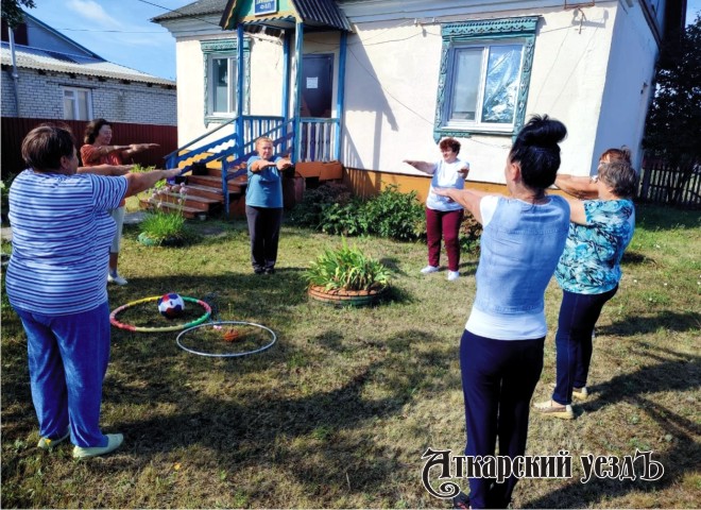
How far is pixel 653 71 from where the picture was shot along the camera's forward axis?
44.9 feet

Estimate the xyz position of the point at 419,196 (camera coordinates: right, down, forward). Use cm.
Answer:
(142, -122, 1040)

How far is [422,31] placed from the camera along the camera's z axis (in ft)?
32.0

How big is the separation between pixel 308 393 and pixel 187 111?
11.8m

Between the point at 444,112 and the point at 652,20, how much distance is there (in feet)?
18.3

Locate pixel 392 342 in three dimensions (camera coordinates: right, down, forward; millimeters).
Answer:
(404, 843, 4832)

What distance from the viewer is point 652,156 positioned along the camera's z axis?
14945 millimetres

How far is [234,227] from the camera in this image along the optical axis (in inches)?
375

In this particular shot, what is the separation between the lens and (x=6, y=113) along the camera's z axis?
59.4 ft

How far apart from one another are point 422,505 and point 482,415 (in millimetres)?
762

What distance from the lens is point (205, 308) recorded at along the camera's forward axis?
5477 millimetres

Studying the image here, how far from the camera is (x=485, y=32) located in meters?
9.04

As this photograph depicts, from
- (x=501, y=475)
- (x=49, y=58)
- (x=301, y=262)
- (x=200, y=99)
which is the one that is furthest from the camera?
(x=49, y=58)

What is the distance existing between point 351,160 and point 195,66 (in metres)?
5.45

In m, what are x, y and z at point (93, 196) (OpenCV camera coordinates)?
(-1.32, -0.30, 2.59)

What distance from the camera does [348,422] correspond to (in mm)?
3525

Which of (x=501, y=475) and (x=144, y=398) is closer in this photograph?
(x=501, y=475)

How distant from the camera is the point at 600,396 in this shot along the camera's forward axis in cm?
400

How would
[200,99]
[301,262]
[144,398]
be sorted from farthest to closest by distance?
[200,99]
[301,262]
[144,398]

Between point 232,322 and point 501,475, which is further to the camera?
point 232,322

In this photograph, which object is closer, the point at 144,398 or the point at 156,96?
the point at 144,398

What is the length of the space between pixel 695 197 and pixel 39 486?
1622 centimetres

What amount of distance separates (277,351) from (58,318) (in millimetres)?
2134
